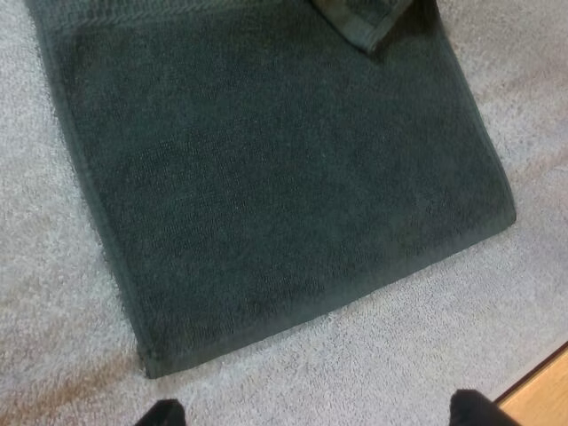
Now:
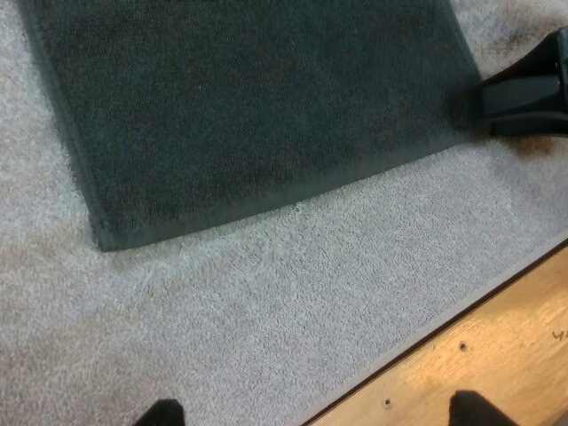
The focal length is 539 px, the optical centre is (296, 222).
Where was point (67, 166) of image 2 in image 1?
[117, 296]
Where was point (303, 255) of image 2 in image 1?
[336, 363]
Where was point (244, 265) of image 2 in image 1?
[280, 378]
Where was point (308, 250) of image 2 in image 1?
[340, 358]
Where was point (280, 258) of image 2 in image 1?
[314, 369]
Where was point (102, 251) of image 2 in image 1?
[149, 378]
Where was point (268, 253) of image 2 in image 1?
[302, 364]
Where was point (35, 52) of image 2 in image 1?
[85, 189]
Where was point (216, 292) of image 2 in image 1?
[255, 407]
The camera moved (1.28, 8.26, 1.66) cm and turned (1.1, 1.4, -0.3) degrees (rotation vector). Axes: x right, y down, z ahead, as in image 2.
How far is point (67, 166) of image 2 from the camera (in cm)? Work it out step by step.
In image 1: (117, 296)
Lens distortion: small
With the camera's turn undone = (117, 296) rotated by (-1.1, -1.4, 0.3) degrees = (101, 306)
Disparity in y = 306 - 166 = 140 px
Pixels from centre = 306 - 222 = 84 px
Depth = (focal length × move down - pixels from centre × move ahead) / disparity = (539 × 8.26 - 84 × 1.66) / 140 = (4452.14 - 139.44) / 140 = 4312.7 / 140 = 30.8 cm
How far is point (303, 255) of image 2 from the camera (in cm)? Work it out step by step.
In image 1: (336, 363)
Lens distortion: small
With the camera's turn undone = (336, 363) rotated by (-1.1, -1.4, 0.3) degrees = (322, 374)
Disparity in y = 374 - 255 = 119 px
Pixels from centre = 374 - 222 = 152 px
Depth = (focal length × move down - pixels from centre × move ahead) / disparity = (539 × 8.26 - 152 × 1.66) / 119 = (4452.14 - 252.32) / 119 = 4199.82 / 119 = 35.3 cm
